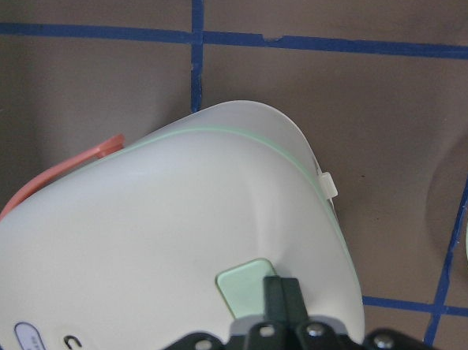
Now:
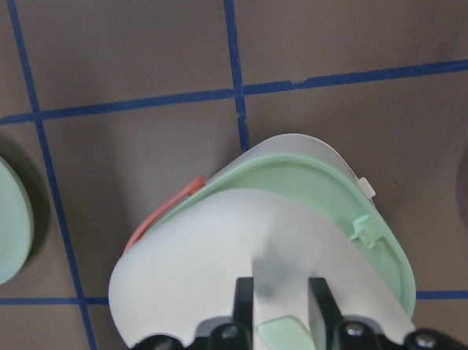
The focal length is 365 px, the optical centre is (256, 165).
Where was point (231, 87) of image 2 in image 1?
[189, 31]
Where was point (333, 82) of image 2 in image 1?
[313, 46]
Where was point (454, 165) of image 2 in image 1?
[431, 167]
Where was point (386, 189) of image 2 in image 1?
[351, 182]
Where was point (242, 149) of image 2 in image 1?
[192, 109]
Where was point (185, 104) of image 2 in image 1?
[128, 41]
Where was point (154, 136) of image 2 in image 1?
[86, 75]
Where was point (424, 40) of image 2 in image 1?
[429, 14]
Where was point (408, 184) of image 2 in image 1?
[376, 180]
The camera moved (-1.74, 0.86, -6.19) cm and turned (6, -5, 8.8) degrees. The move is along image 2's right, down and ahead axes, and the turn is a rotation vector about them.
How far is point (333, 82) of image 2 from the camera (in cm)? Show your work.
Same point in image 1: (313, 46)
Lens distortion: small
Without the rotation = (313, 46) rotated by (-6, 5, -8.8) degrees = (328, 76)
Disparity in y = 76 - 82 = -6 px, too small to triangulate
Estimated depth ≈ 36.4 cm
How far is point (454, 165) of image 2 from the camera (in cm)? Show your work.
Same point in image 1: (431, 167)
Lens distortion: small
Without the rotation = (431, 167) rotated by (-6, 5, -8.8) degrees = (473, 175)
Disparity in x = 473 - 454 = 19 px
Pixels from centre = 473 - 256 = 217 px
Depth = (focal length * move right - pixels from centre * move ahead) / disparity = (365 * (-1.74) - 217 * (-6.19)) / 19 = (-635.1 - (-1343.23)) / 19 = 708.13 / 19 = 37.3 cm
